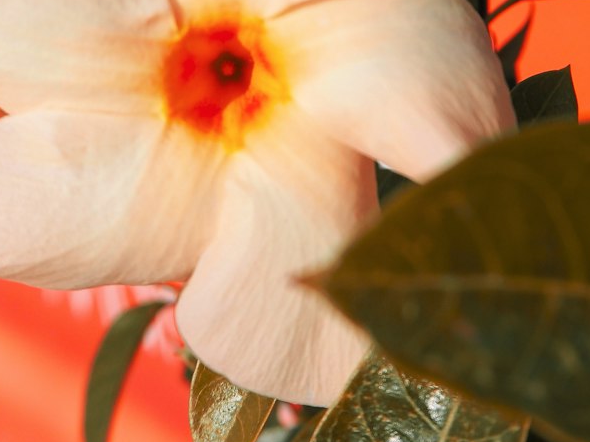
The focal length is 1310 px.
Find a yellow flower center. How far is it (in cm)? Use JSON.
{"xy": [222, 78], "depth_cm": 18.0}
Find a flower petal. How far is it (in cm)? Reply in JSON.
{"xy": [72, 205], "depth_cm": 16.5}
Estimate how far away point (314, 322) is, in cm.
16.5
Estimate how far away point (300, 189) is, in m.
0.17
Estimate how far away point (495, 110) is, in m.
0.16
